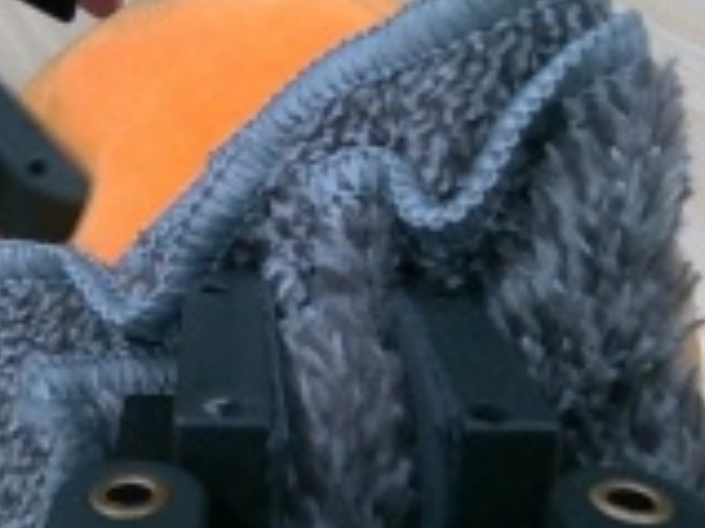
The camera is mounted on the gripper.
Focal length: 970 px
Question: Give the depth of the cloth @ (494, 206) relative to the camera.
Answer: about 9.4 centimeters

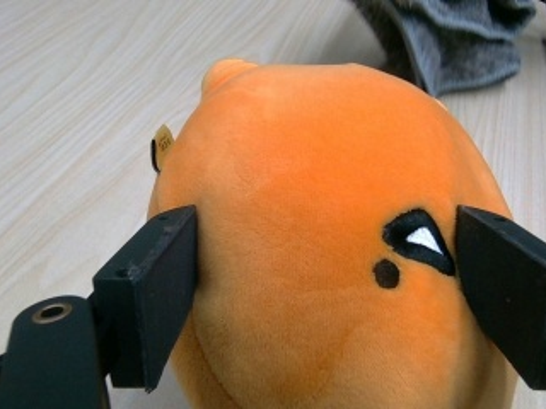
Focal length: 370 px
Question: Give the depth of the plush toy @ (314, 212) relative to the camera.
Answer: about 8.4 centimeters

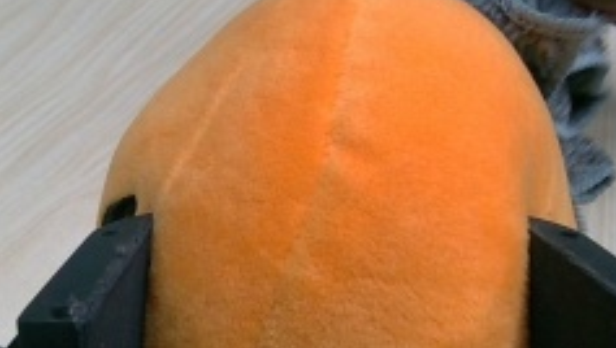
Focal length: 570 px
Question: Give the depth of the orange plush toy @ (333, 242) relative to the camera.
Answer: about 7.6 centimeters

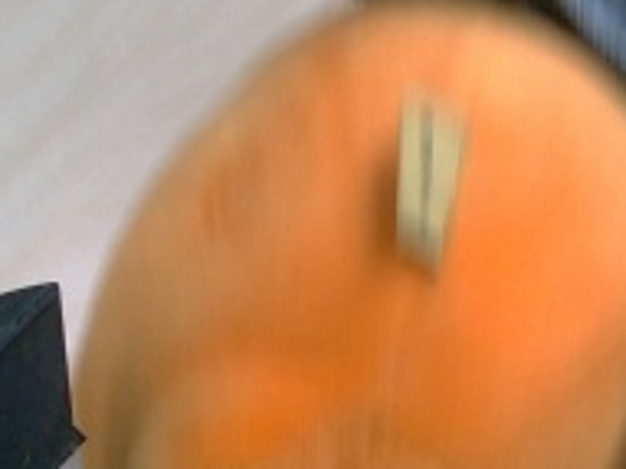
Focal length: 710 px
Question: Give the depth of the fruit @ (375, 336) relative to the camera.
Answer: about 10.4 centimeters

